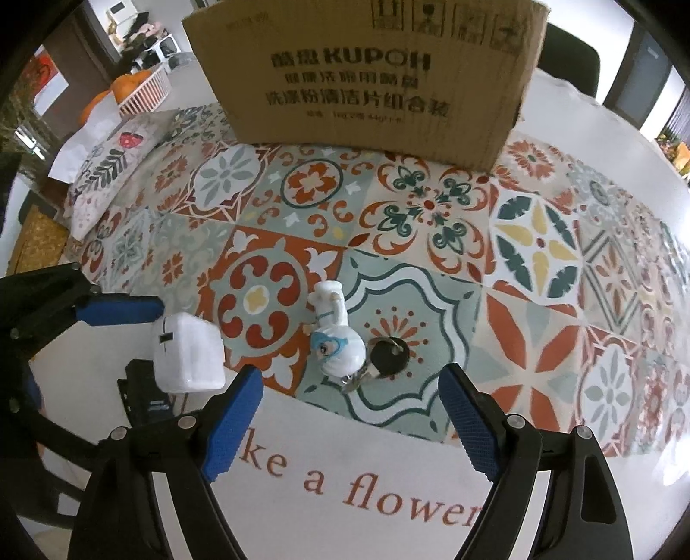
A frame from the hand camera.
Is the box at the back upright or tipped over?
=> The box is standing upright.
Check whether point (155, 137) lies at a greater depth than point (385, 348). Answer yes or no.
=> Yes
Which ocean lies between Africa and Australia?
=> The Indian Ocean
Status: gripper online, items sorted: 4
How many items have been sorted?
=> The status says 4 items have been sorted.
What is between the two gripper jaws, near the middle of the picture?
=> It is a small white figurine with a ring and a dark round piece attached.
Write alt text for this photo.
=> Black and blue gripper jaws reach over a table with a colourful tile-patterned cover, a small white figurine and a cardboard box.
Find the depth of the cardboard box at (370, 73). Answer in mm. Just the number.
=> 121
